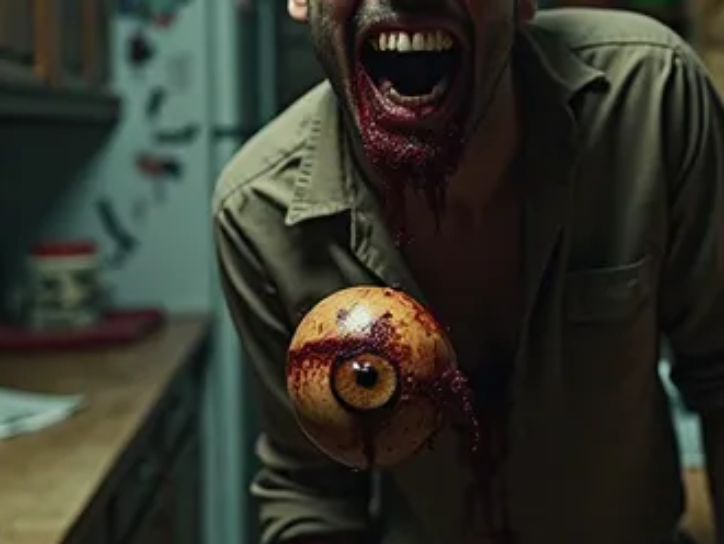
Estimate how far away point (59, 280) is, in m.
2.076
